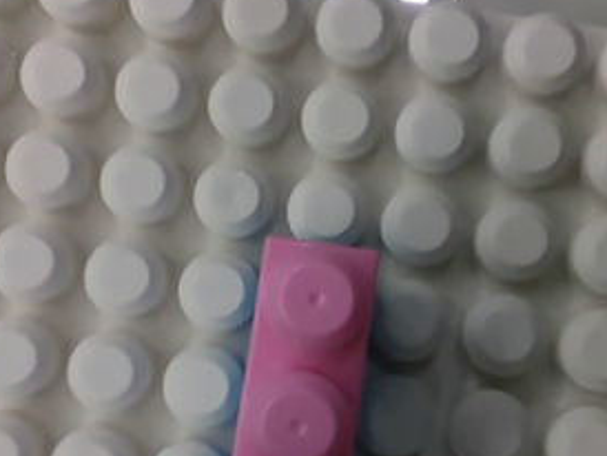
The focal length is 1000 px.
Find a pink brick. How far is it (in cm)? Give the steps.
Location: (297, 423)
Edge pixels: (241, 396), (357, 413)
Span in pixels = √((357 - 241)² + (413 - 396)²) = 117 px
Actual span ≈ 3.1 cm
Depth = focal length · actual span / span in pixels = 1000 · 3.1 / 117 = 26.5 cm
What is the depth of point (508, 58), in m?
0.33
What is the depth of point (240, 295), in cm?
32.4
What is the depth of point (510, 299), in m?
0.33
